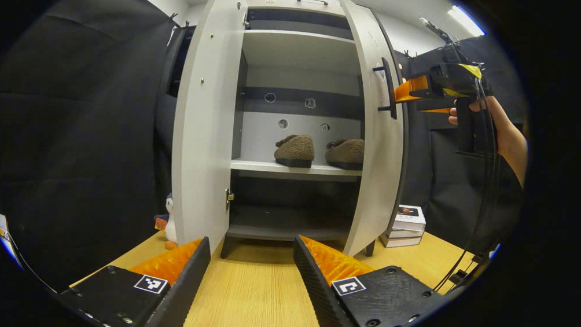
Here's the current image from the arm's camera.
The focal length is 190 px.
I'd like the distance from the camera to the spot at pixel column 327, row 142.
30.4 in

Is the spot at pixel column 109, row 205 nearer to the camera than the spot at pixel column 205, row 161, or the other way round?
The spot at pixel column 205, row 161

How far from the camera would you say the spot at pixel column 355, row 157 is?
17.5 in

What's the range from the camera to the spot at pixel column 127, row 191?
23.3 in

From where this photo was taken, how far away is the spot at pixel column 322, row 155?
30.7 in

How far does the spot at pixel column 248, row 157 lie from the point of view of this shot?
29.0 in

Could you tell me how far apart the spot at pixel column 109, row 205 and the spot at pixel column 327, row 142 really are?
39.9 in

